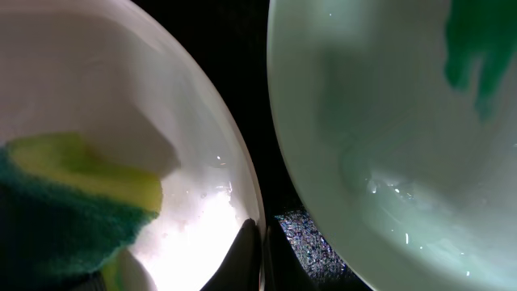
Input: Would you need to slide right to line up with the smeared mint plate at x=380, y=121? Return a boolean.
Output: True
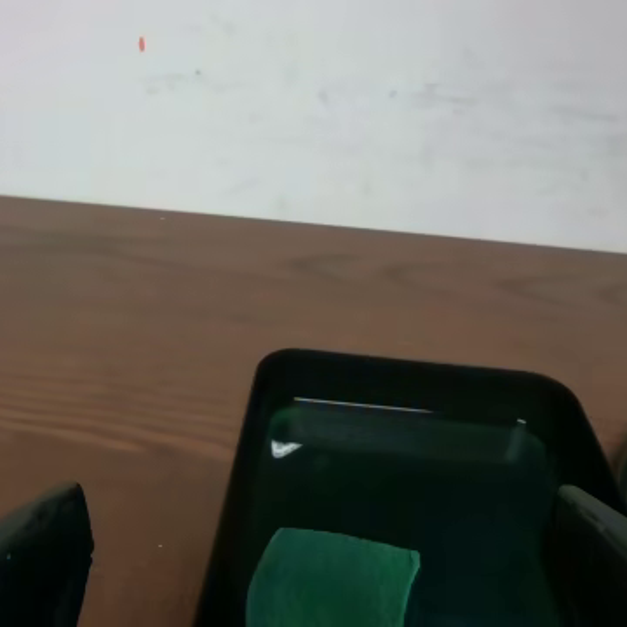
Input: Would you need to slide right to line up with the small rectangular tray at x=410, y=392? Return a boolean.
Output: True
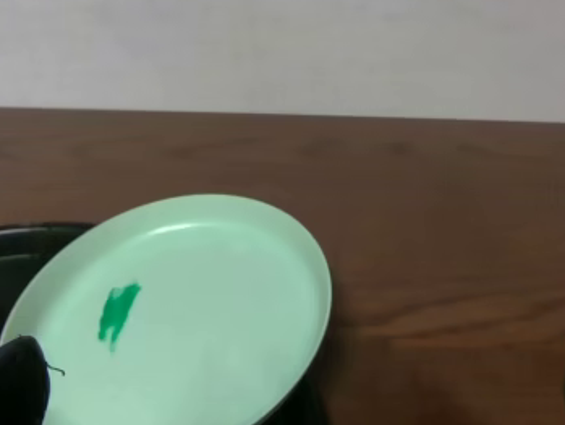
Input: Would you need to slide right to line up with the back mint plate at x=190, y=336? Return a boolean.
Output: False
